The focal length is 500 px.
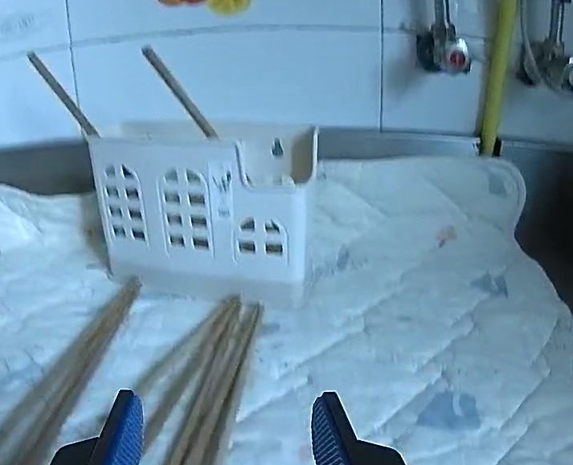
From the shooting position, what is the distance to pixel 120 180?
40.3 centimetres

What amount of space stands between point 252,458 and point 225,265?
0.18m

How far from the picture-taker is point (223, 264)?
1.340ft

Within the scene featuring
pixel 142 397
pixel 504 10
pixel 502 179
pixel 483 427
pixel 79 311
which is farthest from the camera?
pixel 502 179

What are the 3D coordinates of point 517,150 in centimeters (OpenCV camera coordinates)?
(25.7, -9.4, 50.2)

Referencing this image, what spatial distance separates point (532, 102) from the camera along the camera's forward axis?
502mm

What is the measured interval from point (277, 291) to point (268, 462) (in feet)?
0.56

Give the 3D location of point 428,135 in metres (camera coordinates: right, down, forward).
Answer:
(0.154, -0.105, 0.510)

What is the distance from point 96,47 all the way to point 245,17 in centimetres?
16.3

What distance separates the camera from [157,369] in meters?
0.33

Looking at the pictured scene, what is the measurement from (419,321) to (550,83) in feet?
0.96

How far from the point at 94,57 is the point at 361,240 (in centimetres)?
34.7

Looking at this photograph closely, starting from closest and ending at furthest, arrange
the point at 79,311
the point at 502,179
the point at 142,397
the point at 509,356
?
the point at 142,397 < the point at 509,356 < the point at 79,311 < the point at 502,179

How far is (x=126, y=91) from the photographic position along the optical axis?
50.2cm

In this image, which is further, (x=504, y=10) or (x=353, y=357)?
(x=504, y=10)

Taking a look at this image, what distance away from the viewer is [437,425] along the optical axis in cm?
28.6

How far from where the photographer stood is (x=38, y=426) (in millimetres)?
273

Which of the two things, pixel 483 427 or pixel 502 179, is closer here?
pixel 483 427

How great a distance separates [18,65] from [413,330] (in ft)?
1.62

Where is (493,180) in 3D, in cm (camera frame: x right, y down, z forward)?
(22.4, -5.9, 50.2)

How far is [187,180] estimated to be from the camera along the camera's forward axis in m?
0.38

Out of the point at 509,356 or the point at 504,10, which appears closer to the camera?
the point at 509,356

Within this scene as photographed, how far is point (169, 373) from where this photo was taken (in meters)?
0.33
